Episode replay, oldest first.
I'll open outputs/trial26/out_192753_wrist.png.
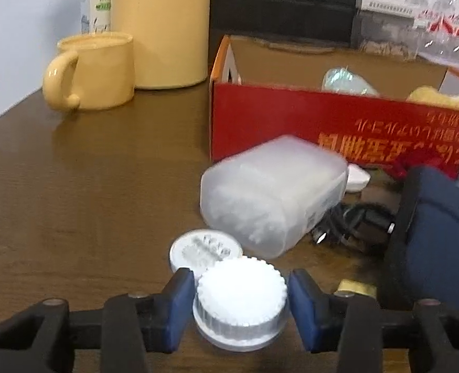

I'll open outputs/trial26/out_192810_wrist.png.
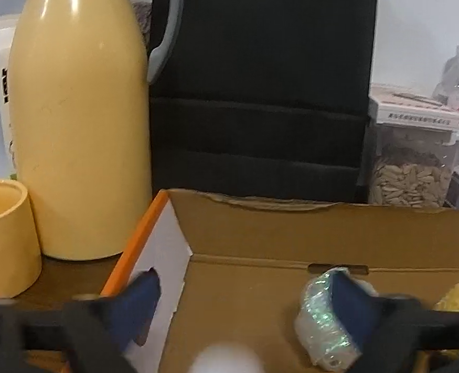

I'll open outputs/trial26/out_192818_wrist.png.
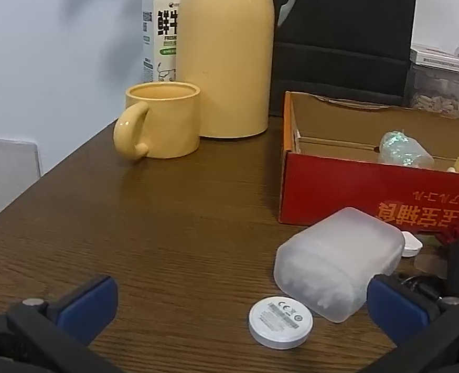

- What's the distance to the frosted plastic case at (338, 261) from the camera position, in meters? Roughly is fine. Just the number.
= 0.24
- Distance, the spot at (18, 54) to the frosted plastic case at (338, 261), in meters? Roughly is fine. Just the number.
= 0.92
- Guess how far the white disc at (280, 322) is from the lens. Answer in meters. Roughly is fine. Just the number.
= 0.24
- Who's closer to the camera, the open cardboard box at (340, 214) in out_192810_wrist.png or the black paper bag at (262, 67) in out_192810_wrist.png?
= open cardboard box
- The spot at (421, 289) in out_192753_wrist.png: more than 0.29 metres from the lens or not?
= no
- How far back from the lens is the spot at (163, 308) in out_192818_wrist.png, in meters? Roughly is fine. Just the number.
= 0.26
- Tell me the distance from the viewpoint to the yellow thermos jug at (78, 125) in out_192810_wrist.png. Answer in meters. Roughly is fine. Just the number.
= 0.31
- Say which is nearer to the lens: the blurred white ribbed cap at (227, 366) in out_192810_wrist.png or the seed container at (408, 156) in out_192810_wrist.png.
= blurred white ribbed cap
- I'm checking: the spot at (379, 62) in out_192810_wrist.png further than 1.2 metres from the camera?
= no
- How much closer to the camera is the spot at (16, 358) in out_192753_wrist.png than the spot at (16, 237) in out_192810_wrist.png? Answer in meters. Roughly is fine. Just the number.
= 0.23
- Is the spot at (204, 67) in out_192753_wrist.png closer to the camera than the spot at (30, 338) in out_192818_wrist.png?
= no
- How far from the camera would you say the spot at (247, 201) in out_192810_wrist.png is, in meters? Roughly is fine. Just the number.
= 0.34
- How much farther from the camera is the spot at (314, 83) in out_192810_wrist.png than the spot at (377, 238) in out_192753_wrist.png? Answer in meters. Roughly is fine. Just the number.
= 0.19
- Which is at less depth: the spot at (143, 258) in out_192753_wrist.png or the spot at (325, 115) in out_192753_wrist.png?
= spot at (143, 258) in out_192753_wrist.png
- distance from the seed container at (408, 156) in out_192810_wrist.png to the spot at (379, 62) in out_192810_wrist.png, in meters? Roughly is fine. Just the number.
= 0.16
